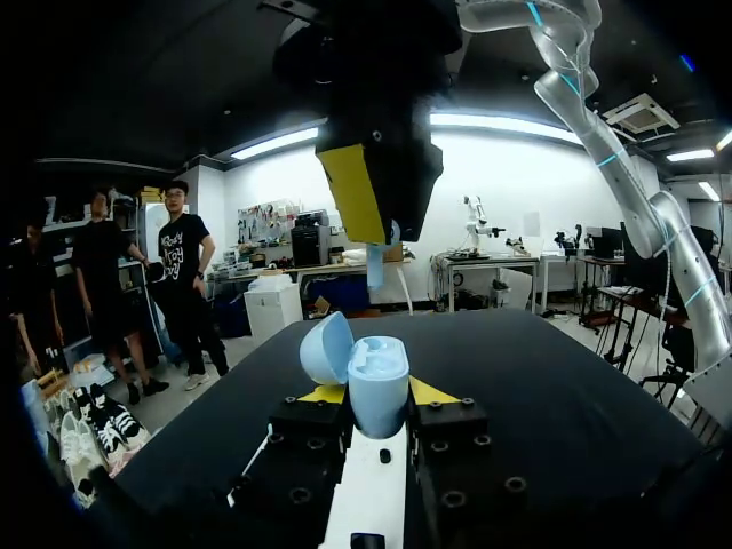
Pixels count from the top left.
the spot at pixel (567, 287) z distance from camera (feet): 9.4
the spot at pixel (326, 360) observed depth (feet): 0.3
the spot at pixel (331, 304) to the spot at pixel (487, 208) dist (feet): 7.4
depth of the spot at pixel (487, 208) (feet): 9.0
